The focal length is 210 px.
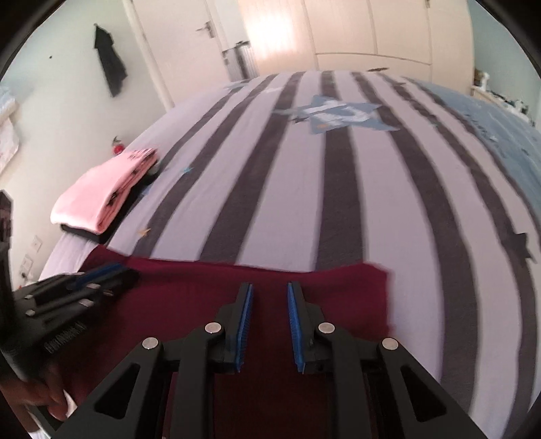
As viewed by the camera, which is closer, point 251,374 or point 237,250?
point 251,374

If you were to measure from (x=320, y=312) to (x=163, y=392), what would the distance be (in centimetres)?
7.7

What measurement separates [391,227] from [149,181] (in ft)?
1.129

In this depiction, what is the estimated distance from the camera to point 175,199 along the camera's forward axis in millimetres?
243

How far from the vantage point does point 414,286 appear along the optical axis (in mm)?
118

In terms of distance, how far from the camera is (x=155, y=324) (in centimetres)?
13.7

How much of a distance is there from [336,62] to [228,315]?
1.496 m

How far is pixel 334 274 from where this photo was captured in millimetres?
136

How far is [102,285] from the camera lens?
14.2cm

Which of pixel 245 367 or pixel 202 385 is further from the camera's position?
pixel 245 367

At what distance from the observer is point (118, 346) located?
127 mm

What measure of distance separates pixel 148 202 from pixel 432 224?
338mm

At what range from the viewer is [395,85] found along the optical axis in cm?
41.2

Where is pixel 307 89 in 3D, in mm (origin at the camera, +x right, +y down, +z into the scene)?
(94, -361, 434)

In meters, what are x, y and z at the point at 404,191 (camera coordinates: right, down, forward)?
(0.132, -0.039, 0.172)

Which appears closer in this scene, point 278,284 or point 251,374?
point 251,374

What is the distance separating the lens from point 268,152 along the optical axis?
0.262 metres
